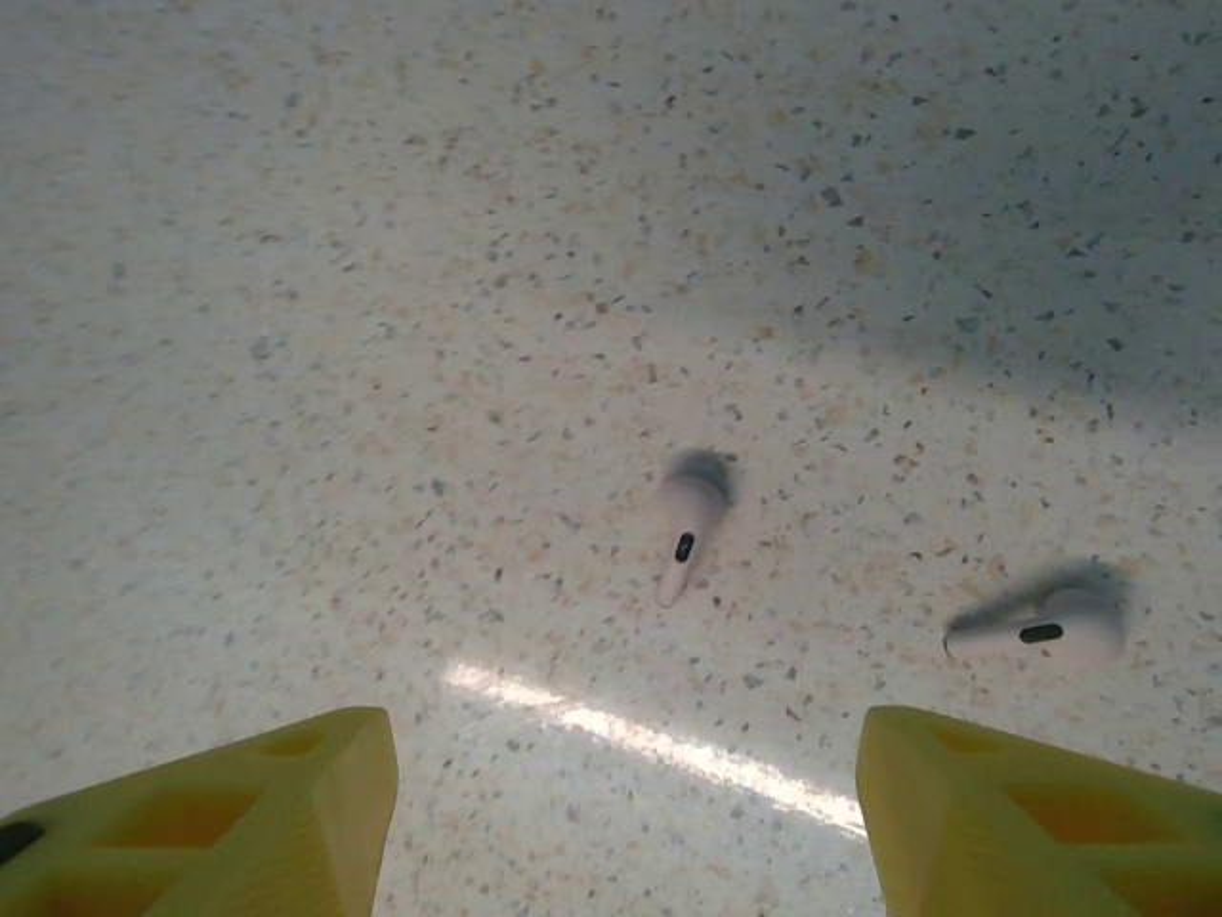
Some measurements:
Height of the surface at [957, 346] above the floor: 0 millimeters
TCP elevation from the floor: 92 millimeters
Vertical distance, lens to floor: 175 millimeters
